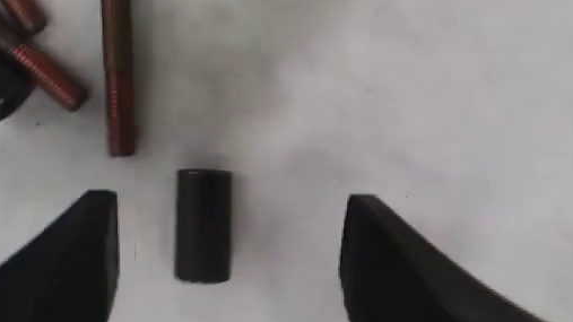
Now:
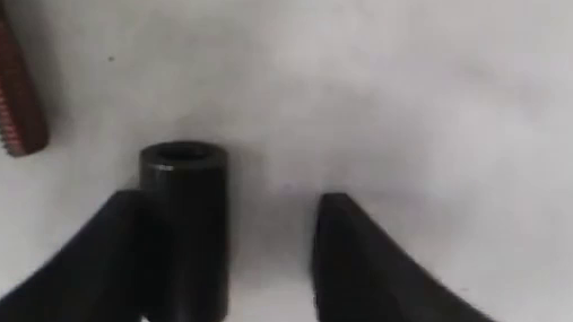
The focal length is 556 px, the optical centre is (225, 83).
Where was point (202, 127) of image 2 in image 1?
[227, 164]
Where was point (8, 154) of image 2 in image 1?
[109, 154]
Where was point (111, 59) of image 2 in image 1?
[181, 112]
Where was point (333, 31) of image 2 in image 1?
[315, 121]
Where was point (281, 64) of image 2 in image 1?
[282, 135]
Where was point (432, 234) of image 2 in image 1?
hidden
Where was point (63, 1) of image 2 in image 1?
[162, 73]
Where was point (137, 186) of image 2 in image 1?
[178, 196]
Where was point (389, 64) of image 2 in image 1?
[346, 148]
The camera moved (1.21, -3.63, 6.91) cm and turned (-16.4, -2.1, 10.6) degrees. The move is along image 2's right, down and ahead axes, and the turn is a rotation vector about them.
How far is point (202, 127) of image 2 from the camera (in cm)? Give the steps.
In image 1: (227, 164)
Lens distortion: small
With the camera's turn undone = (227, 164) rotated by (16.4, 2.1, -10.6) degrees = (248, 1)
Disparity in y = 1 - 127 = -126 px
Pixels from centre = 1 - 83 = -82 px
Depth = (focal length × move down - pixels from centre × move ahead) / disparity = (556 × (-3.63) - (-82) × 6.91) / (-126) = (-2018.28 - (-566.62)) / (-126) = -1451.66 / (-126) = 11.5 cm
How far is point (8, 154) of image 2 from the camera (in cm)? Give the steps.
In image 1: (109, 154)
Lens distortion: small
With the camera's turn undone = (109, 154) rotated by (16.4, 2.1, -10.6) degrees = (130, 13)
Disparity in y = 13 - 154 = -141 px
Pixels from centre = 13 - 83 = -70 px
Depth = (focal length × move down - pixels from centre × move ahead) / disparity = (556 × (-3.63) - (-70) × 6.91) / (-141) = (-2018.28 - (-483.7)) / (-141) = -1534.58 / (-141) = 10.9 cm
